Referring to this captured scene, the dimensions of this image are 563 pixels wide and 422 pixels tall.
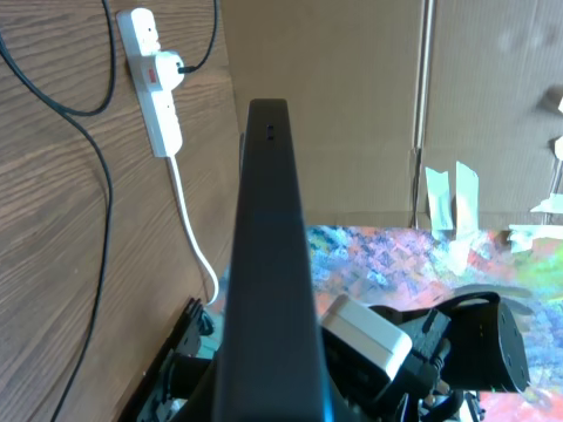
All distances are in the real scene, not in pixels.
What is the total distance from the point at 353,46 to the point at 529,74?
369 millimetres

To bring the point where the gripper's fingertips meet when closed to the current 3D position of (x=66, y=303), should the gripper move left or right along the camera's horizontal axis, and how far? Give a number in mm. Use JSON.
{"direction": "left", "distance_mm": 238}

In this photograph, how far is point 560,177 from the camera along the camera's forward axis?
0.883 meters

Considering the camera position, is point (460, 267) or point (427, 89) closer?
point (427, 89)

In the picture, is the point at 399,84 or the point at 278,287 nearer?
the point at 278,287

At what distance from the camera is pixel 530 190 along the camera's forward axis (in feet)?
2.986

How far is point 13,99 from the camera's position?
35.3 centimetres

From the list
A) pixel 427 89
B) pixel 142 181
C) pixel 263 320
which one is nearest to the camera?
pixel 263 320

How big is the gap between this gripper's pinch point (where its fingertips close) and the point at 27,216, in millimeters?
371

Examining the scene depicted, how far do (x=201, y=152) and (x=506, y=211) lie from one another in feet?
2.450

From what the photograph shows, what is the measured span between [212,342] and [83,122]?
19.64 inches

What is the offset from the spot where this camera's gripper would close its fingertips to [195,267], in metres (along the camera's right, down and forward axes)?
(-0.165, 0.076, 0.642)

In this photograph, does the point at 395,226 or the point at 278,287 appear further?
the point at 395,226

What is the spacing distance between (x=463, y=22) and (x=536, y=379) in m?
1.069

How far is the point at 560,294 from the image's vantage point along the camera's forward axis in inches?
40.51

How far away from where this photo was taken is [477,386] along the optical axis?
0.794 ft

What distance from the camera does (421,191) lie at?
963 millimetres

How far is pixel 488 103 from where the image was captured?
83.8cm

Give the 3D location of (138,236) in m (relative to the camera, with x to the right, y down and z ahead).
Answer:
(-0.210, 0.037, 0.555)

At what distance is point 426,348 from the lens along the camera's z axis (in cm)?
20.1

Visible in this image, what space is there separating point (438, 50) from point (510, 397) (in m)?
1.123

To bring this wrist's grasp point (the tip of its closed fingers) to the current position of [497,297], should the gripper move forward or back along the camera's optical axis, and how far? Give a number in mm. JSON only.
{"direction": "forward", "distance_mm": 160}

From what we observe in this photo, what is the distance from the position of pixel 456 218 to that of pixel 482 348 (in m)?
0.812

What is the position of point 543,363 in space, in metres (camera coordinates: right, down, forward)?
(0.789, 0.462, 1.152)

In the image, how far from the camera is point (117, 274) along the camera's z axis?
1.666 feet

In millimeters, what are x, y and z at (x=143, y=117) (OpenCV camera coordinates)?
(-205, -138, 561)

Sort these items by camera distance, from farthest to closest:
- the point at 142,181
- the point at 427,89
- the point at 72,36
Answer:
the point at 427,89, the point at 142,181, the point at 72,36
